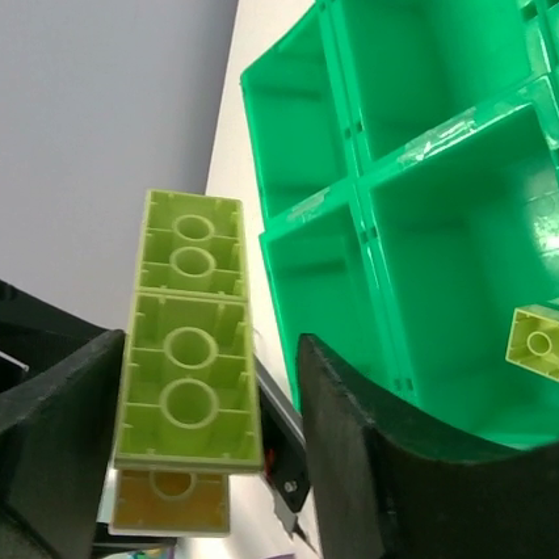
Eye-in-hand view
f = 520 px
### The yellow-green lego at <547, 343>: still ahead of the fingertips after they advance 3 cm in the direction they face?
yes

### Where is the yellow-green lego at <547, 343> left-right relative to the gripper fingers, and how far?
I'd say 17.9 cm right.

